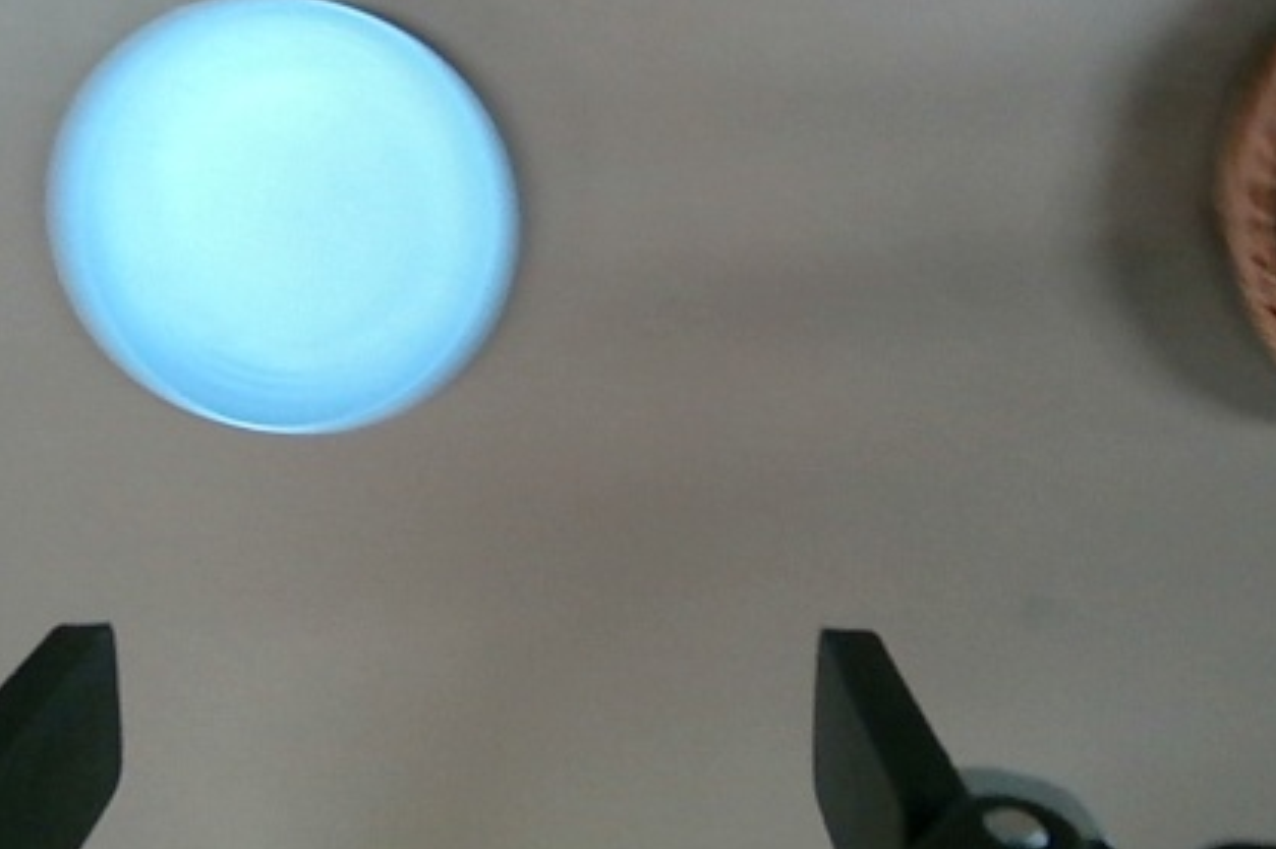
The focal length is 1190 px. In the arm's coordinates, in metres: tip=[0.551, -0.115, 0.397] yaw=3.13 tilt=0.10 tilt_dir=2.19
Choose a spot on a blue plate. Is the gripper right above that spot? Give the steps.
Blue plate: pixel (282, 209)
Going straight down, the gripper lands at: (469, 248)
Offset right in the image ≈ -0.085 m
Offset up in the image ≈ 0.019 m
Image right, in the arm's axes = (cos(yaw), sin(yaw)) = (cos(3.13), sin(3.13)) = (-1.000, 0.012)
Image up, in the arm's axes = (-sin(yaw), cos(yaw)) = (-0.012, -1.000)
Move = offset right · image right + offset up · image up = -0.085 · (-1.000, 0.012) + 0.019 · (-0.012, -1.000) = (0.085, -0.020) m
New position = tip + move = (0.551, -0.115) + (0.085, -0.020) = (0.636, -0.135) m
Length of the move = √(0.085² + (-0.020)²) = 0.087 m
Lined up (within 0.02 m)? 0.087 ≥ 0.02, so no
